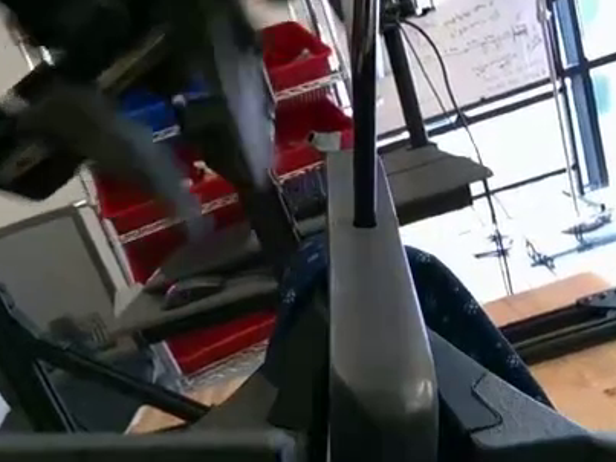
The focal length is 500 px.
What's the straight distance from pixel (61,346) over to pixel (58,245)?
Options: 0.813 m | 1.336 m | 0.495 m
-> 1.336 m
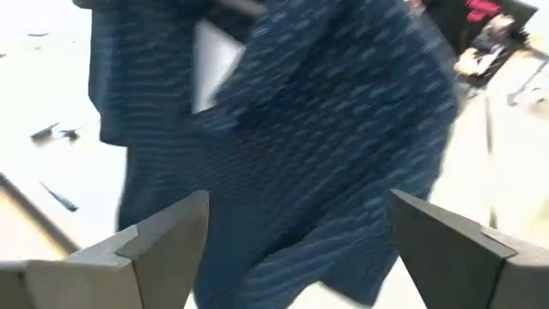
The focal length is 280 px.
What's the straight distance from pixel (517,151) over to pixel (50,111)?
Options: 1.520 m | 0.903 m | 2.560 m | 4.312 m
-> 4.312 m
